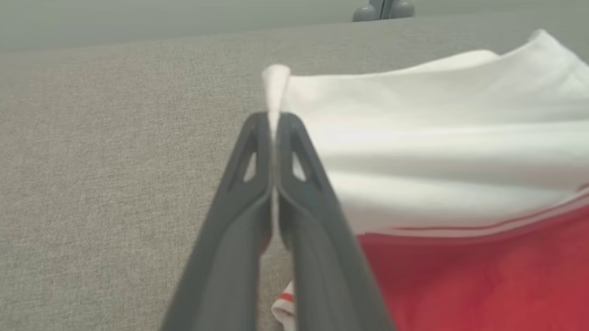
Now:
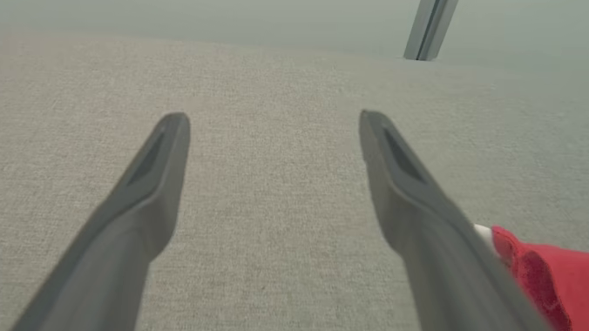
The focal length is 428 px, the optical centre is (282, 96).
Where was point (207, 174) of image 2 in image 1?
[167, 260]
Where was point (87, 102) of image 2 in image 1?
[2, 176]
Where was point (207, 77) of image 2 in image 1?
[150, 102]
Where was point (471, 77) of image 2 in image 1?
[455, 38]
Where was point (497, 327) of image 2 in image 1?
on the gripper
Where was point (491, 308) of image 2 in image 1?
on the gripper
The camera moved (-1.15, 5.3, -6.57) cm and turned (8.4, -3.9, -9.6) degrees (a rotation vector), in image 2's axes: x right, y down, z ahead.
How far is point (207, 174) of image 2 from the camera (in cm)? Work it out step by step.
In image 1: (167, 260)
Lens distortion: small
Without the rotation = (167, 260) rotated by (-8.4, 3.9, 9.6) degrees = (159, 312)
Shift in y = 312 − 174 = 138 px
Pixels from centre = 312 − 96 = 216 px
Depth = (focal length × move down − pixels from centre × move ahead) / shift = (428 × 5.3 − 216 × (-6.57)) / 138 = (2268.4 − (-1419.12)) / 138 = 3687.52 / 138 = 26.7 cm
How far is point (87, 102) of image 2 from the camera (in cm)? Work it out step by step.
In image 1: (2, 176)
Lens distortion: small
Without the rotation = (2, 176) rotated by (-8.4, 3.9, 9.6) degrees = (20, 192)
Shift in y = 192 − 102 = 90 px
Pixels from centre = 192 − 96 = 96 px
Depth = (focal length × move down − pixels from centre × move ahead) / shift = (428 × 5.3 − 96 × (-6.57)) / 90 = (2268.4 − (-630.72)) / 90 = 2899.12 / 90 = 32.2 cm
